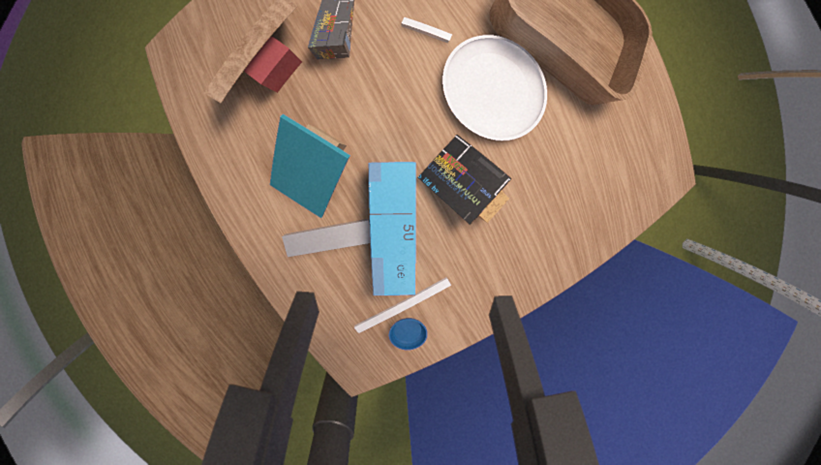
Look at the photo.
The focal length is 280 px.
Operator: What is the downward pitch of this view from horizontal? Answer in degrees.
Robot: approximately 75 degrees
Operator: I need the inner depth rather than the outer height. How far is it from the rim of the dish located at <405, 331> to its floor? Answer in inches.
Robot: approximately 0.5 inches
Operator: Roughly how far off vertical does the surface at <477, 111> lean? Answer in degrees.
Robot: approximately 89 degrees
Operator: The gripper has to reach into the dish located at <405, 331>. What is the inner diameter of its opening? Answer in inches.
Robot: approximately 2.2 inches
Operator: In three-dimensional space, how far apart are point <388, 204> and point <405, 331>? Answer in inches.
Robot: approximately 8.6 inches
